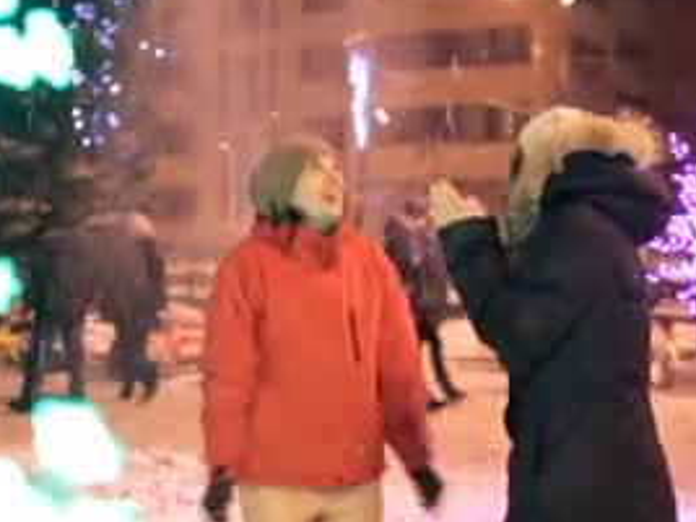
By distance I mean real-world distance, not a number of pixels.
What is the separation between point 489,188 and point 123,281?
4406 centimetres

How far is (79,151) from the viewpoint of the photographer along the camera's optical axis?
18992 mm

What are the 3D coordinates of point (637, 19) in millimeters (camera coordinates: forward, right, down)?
(70072, 13123, -10945)

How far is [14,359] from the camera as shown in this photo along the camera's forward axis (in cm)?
2381

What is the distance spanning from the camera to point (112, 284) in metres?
14.5

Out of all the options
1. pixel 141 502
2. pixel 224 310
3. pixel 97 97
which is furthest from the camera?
pixel 97 97

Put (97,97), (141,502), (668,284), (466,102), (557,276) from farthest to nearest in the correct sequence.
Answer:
(466,102) → (97,97) → (668,284) → (141,502) → (557,276)

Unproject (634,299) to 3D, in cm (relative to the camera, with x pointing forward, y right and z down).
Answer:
(380, 71, 10)

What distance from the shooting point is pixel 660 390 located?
1680 centimetres

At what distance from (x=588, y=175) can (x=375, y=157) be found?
56055 millimetres

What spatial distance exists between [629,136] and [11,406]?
36.4 ft

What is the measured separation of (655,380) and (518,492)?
45.2ft

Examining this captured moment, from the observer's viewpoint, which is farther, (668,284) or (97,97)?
(97,97)

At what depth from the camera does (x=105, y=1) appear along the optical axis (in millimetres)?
18858

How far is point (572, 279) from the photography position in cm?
370

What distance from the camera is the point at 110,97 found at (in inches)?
750

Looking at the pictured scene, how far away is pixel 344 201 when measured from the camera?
4.57 metres

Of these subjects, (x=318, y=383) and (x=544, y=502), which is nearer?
(x=544, y=502)

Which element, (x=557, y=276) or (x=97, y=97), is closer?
(x=557, y=276)

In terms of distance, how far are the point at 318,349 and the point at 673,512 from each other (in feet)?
3.65

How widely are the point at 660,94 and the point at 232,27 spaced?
29743 mm

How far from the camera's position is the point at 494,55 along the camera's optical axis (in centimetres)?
6045

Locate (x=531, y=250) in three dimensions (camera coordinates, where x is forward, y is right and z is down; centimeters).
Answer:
(378, 45, -3)
